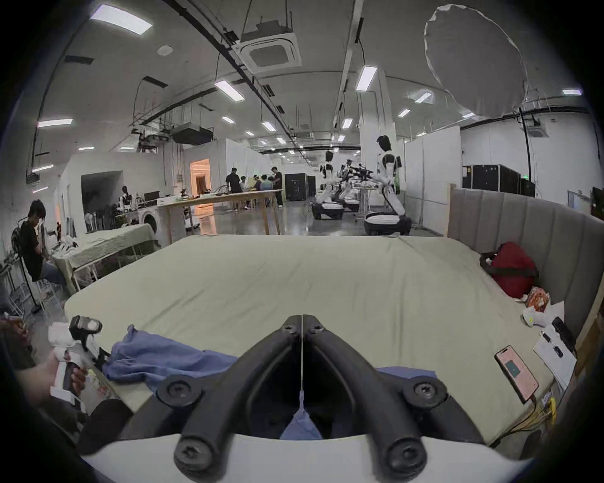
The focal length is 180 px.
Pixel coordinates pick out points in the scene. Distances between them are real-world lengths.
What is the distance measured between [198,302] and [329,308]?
0.391 metres

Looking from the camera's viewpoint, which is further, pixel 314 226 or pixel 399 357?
pixel 314 226

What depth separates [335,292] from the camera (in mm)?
523

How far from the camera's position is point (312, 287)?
21.84 inches

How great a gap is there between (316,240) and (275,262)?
373mm

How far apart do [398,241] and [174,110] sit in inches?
347.78

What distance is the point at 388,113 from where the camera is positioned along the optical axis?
4434 mm

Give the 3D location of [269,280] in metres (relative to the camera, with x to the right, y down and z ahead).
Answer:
(-0.114, 0.136, 0.605)

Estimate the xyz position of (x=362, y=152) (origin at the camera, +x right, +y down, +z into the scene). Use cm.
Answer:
(202.4, -298.6, 525.2)

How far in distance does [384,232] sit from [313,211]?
185.2 cm

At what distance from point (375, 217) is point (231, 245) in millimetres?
2070

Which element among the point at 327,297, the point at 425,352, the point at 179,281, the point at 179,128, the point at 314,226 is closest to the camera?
the point at 425,352

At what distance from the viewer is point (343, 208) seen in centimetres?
376.7

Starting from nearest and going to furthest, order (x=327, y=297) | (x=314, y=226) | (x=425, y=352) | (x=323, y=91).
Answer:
(x=425, y=352) → (x=327, y=297) → (x=314, y=226) → (x=323, y=91)

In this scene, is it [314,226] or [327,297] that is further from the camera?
[314,226]

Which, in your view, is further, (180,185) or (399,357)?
(180,185)

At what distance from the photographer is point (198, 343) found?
0.315 meters

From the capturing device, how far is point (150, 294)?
471mm

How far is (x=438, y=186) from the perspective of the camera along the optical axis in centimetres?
227.5

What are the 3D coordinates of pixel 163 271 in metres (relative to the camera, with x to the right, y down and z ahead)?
(-0.649, 0.137, 0.667)

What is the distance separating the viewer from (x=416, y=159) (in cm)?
276.6

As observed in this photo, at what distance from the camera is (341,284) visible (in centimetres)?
56.1

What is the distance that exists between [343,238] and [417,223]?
2.759m
